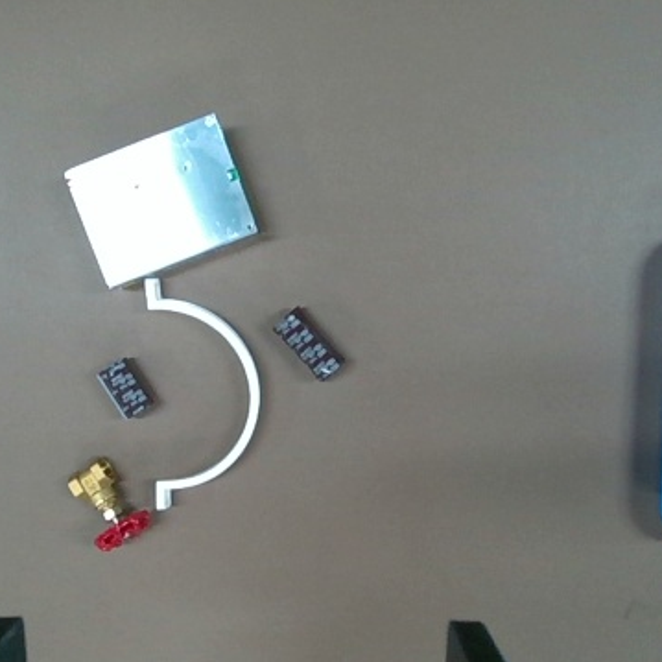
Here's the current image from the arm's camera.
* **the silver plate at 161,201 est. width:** 12.9 cm
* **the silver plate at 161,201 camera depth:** 57.0 cm
